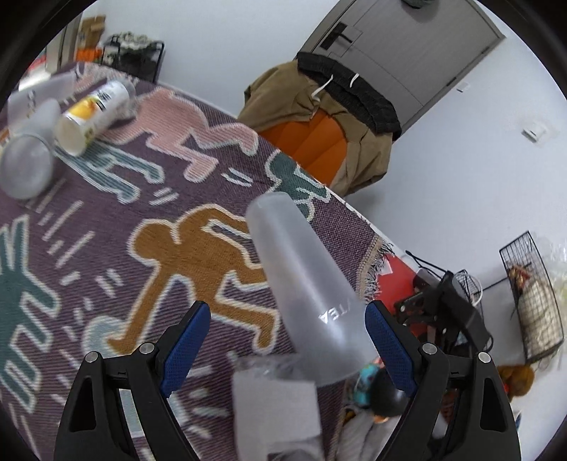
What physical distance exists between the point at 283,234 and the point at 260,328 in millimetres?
94

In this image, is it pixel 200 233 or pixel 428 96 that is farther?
pixel 428 96

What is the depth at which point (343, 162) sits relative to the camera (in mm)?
724

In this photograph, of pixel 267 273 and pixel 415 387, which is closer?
pixel 415 387

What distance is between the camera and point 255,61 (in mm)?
1080

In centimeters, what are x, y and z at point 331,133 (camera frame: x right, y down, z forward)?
(16.6, -41.5, 73.8)

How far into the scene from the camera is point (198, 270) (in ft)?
0.646

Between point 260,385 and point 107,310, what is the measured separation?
0.466 ft

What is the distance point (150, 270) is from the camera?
0.563 ft

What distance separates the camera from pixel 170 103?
0.238m

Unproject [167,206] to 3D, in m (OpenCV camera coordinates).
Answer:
(-0.129, -0.040, 0.208)

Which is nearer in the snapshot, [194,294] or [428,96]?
[194,294]

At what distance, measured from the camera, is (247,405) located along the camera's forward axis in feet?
0.383

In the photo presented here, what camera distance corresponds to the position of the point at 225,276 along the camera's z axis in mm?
209

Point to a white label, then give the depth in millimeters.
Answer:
(276, 401), 118 millimeters

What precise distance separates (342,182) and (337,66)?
47.0cm

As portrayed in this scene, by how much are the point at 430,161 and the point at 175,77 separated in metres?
1.892

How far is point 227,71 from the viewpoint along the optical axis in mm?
1157
